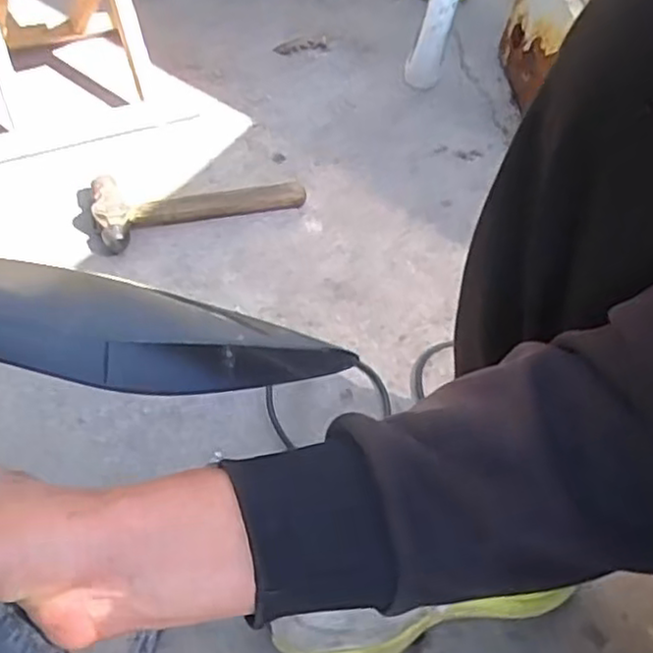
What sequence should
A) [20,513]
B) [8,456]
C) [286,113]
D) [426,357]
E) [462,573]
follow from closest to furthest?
[20,513]
[462,573]
[8,456]
[426,357]
[286,113]

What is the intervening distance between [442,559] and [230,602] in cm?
8.7

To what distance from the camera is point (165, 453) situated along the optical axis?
24.48 inches

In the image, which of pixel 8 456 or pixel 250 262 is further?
pixel 250 262

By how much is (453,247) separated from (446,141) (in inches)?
8.30

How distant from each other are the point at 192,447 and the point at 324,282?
0.259m

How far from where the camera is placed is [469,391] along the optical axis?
12.57 inches

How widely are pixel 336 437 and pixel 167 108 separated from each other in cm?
71.6

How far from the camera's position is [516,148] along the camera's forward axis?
1.117 feet

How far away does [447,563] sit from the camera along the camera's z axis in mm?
289

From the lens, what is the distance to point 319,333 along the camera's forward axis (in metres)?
0.753

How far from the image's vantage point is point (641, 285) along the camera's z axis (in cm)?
30.3

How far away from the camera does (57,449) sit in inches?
24.09

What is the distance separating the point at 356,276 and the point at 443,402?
0.494 m

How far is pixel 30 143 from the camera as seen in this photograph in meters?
0.816

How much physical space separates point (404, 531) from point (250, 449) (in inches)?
14.40

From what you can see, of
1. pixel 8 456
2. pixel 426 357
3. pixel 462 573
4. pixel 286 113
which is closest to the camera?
pixel 462 573

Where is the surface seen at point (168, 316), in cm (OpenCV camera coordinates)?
(-7.5, -0.5, 32.7)

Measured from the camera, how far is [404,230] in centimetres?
86.9

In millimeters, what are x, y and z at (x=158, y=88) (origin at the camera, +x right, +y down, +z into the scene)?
(-226, -316, 933)

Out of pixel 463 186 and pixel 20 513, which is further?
pixel 463 186

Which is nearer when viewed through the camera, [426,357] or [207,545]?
[207,545]

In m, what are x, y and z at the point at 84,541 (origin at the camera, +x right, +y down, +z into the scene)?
(-0.093, 0.083, 0.259)
